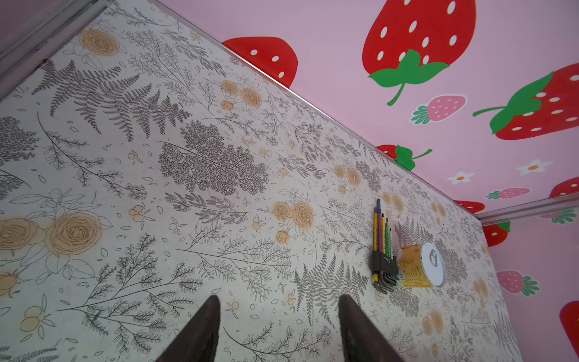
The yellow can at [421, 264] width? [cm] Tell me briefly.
8.9 centimeters, roughly.
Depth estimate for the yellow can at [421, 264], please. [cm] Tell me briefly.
Looks like 35.7 centimeters.
